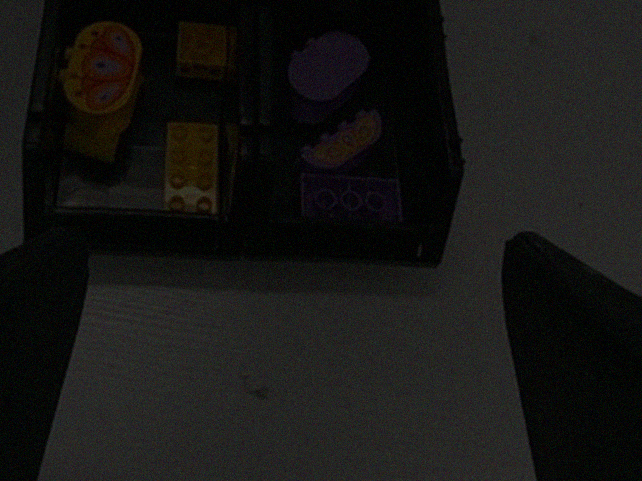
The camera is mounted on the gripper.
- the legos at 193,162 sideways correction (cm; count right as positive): -7.0
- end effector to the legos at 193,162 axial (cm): 20.7
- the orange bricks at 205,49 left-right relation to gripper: left
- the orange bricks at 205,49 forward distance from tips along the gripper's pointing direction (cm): 29.1
